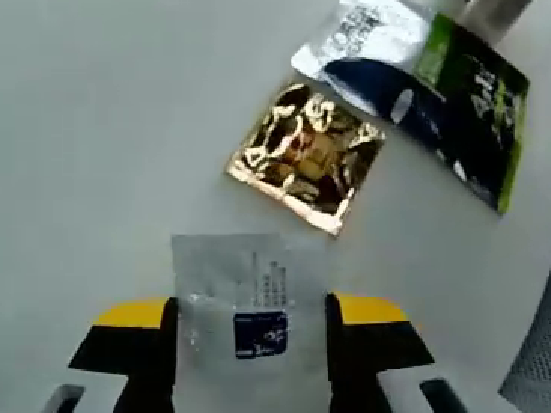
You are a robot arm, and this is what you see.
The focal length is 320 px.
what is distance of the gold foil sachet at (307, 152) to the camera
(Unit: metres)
~0.16 metres

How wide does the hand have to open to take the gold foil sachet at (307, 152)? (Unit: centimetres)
~6 centimetres

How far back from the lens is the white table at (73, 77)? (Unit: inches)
~7 inches

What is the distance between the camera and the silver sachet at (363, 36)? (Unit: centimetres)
~18 centimetres

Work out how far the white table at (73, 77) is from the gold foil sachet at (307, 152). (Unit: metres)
~0.15 metres

